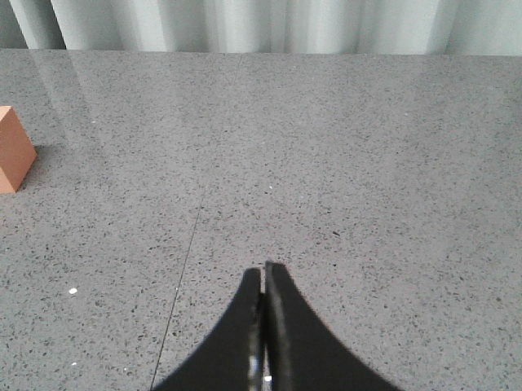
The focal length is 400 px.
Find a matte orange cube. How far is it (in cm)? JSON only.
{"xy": [17, 150], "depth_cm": 39.8}
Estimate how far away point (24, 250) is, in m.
0.337
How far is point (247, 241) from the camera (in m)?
0.340
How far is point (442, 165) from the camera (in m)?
0.410
